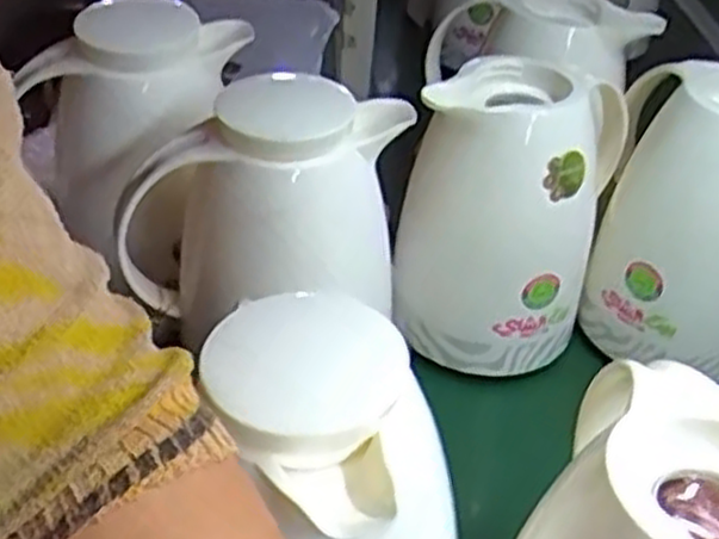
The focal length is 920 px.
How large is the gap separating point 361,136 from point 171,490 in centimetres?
35.2

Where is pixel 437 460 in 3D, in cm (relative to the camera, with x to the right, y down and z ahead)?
(3.7, 9.1, 43.6)

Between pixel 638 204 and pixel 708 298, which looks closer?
pixel 638 204

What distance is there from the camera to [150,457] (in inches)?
10.34

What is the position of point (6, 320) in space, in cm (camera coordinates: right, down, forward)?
(-9.4, 1.4, 24.1)

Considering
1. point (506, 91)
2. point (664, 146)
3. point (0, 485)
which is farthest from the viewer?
point (664, 146)

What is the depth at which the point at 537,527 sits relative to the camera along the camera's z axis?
0.462 m

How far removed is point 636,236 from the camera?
41.43 inches

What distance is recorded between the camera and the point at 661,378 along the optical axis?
456 mm

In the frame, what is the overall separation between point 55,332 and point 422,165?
0.493 m

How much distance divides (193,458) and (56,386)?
0.046m

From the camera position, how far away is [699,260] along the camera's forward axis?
1018mm

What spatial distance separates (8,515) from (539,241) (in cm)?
50.1

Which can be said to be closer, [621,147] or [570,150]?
[570,150]

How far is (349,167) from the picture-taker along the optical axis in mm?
578

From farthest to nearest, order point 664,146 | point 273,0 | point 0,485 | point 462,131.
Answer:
point 273,0, point 664,146, point 462,131, point 0,485

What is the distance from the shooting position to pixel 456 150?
67.0 centimetres

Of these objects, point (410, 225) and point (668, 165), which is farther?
point (668, 165)

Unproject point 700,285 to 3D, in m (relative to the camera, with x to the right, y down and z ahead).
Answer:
(0.389, 0.018, 1.066)

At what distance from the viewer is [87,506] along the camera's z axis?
0.250m

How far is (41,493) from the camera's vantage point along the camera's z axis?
9.97 inches

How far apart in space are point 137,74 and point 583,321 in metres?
0.421

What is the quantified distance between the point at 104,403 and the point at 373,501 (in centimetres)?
13.7
